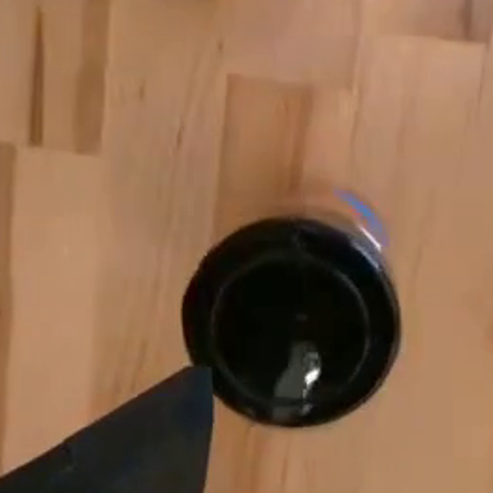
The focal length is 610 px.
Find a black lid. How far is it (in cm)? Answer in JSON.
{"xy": [292, 303], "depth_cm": 11.8}
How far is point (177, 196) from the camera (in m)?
0.224
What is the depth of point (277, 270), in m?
0.117
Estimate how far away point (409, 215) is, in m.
0.217
